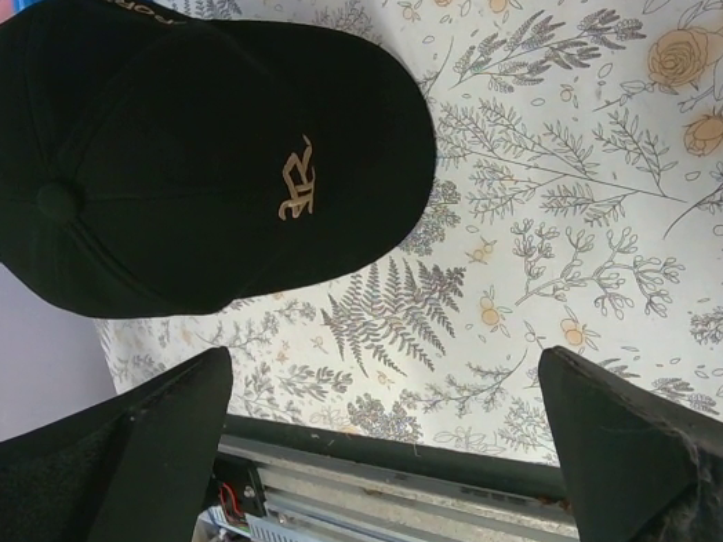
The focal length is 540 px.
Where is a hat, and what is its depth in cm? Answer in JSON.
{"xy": [155, 162], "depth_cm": 22.7}
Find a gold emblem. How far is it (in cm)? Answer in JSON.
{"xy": [298, 200], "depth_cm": 29.1}
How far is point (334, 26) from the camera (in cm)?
38.6
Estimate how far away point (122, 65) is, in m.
0.23
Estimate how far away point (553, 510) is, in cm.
38.6
